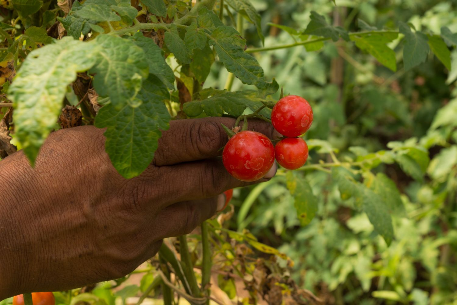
Looking at this photo, what's the depth of the cluster of red tomatoes? Use a full sentence.
The camera sees the cluster of red tomatoes at a depth of 35.9 centimeters.

How far away from the viewer does the ripe tomato with water droplets at pixel (x=248, y=155) sit? Use a full sentence.
Seen from the camera, the ripe tomato with water droplets at pixel (x=248, y=155) lies at a depth of 35.4 centimeters.

Could you check if pixel (x=22, y=166) is closer to the camera than 60 centimeters? (Y/N)
Y

Range to pixel (x=290, y=113)? Tell me briefly.
Pixel (x=290, y=113) lies at roughly 36.2 centimeters from the camera.

